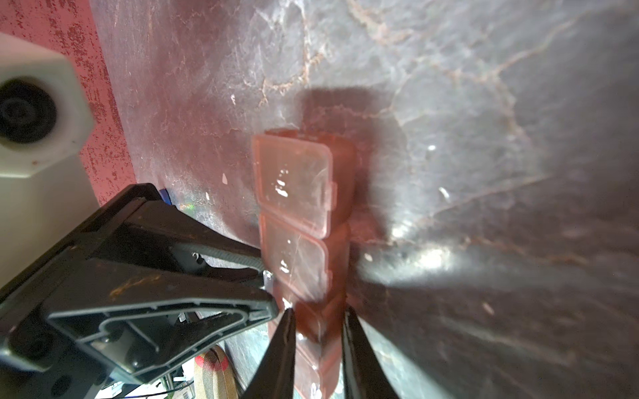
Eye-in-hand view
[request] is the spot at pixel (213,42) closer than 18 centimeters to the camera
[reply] yes
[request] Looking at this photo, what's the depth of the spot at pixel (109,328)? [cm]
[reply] 8.9
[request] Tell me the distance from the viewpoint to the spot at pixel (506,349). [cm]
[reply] 6.2
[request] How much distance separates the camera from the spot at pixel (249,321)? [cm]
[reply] 10.4
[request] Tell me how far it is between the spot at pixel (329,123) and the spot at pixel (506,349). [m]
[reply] 0.085
